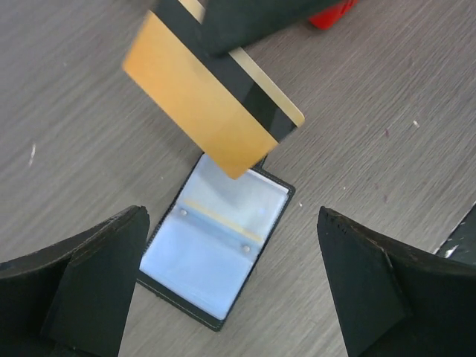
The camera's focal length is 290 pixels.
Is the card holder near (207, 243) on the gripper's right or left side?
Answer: left
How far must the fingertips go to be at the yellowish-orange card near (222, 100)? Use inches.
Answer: 2.3 inches
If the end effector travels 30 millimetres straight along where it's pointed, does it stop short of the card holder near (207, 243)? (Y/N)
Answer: Y
